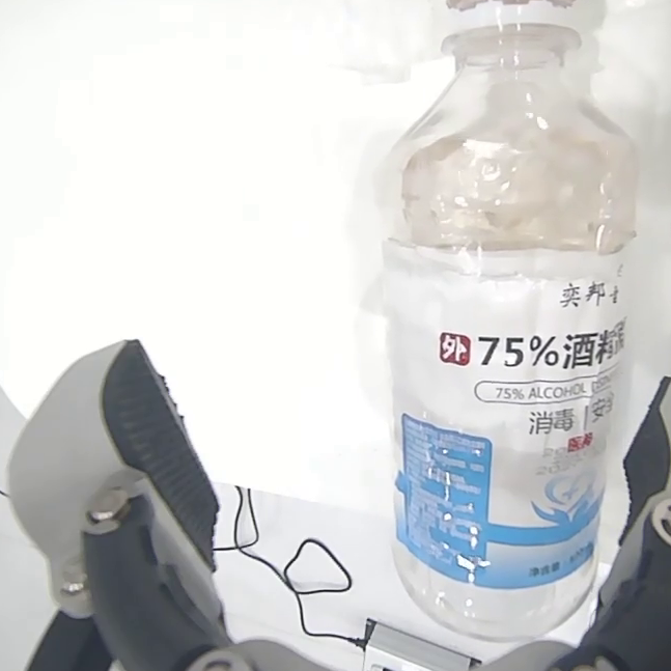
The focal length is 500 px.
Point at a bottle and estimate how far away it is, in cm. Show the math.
Position in the image: (505, 275)
Opposite edges: (385, 274), (626, 283)
Apparent size = sqrt((626 - 385)^2 + (283 - 274)^2) = 241 px
True size ≈ 5.0 cm
Distance from the camera = focal length * true size / apparent size = 500 * 5.0 / 241 = 10.4 cm
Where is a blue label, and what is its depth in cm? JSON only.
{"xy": [446, 526], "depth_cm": 11.5}
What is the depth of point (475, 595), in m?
0.12
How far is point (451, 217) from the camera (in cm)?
9.8
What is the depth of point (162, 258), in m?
0.21
